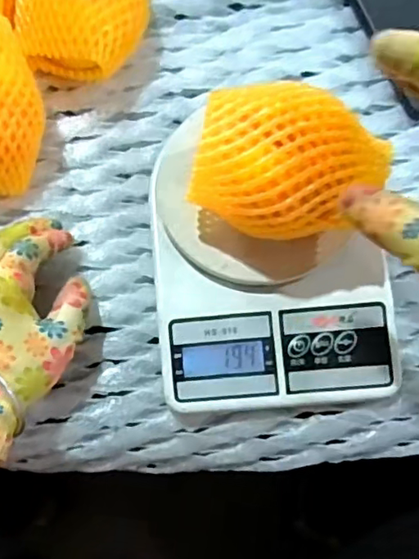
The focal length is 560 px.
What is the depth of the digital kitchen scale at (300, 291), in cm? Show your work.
Opposite edges: (202, 106), (202, 413)
True span ≈ 21.0 cm
Span in the image = 413 - 106 = 307 px
Depth = focal length × true span / span in the image = 560 × 21.0 / 307 = 38.3 cm
